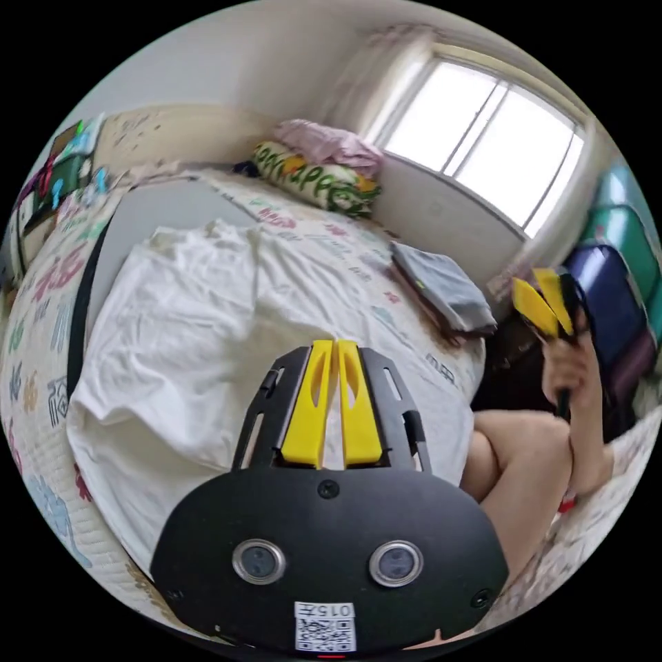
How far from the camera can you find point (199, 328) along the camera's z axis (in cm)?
25.4

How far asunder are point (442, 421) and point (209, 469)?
397mm

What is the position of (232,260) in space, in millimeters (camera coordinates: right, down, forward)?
(-237, -182, 390)

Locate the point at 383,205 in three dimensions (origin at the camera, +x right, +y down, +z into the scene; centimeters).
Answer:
(43.3, -119.9, 146.6)

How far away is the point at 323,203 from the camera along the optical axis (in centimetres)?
117.3

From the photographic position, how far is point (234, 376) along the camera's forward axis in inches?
9.60

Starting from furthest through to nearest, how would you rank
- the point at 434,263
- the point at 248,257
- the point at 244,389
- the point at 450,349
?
the point at 434,263, the point at 450,349, the point at 248,257, the point at 244,389

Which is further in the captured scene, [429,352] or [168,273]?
[429,352]

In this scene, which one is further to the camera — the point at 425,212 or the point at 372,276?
the point at 425,212

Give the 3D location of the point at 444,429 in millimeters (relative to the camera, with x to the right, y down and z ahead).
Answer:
(216, 179, 322)

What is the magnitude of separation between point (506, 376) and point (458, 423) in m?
0.597

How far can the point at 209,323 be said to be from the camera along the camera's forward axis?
268 mm

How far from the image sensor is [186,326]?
0.246 meters

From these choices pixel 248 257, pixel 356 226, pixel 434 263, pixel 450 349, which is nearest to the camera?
pixel 248 257

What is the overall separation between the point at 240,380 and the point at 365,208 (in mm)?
1749

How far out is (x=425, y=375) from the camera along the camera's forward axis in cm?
39.5

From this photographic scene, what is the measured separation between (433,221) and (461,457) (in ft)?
5.331

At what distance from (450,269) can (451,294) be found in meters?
0.219

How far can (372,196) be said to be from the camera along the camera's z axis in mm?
1393

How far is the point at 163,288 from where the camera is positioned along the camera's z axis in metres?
0.260

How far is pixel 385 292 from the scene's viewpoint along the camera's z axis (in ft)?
2.057

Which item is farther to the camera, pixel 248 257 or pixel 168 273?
pixel 248 257

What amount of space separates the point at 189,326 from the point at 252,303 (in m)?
0.121
